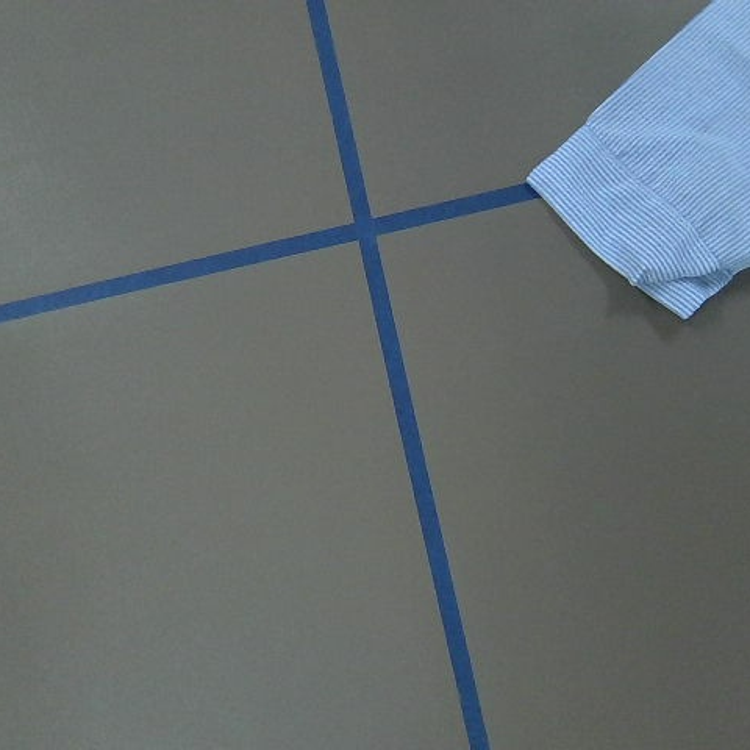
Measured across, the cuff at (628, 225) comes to 4.4 centimeters.
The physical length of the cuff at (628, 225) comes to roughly 11.2 centimeters.
